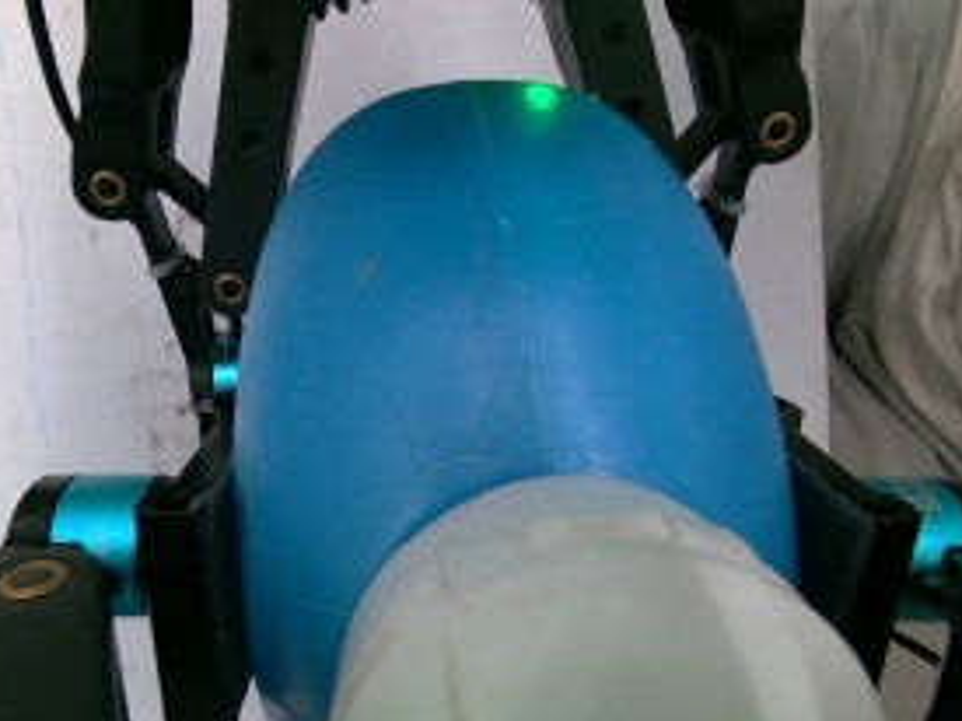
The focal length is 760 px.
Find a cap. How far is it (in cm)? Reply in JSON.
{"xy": [610, 684], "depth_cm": 5.1}
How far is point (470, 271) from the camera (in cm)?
7.7
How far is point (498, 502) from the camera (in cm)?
6.6
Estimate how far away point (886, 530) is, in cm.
7.8
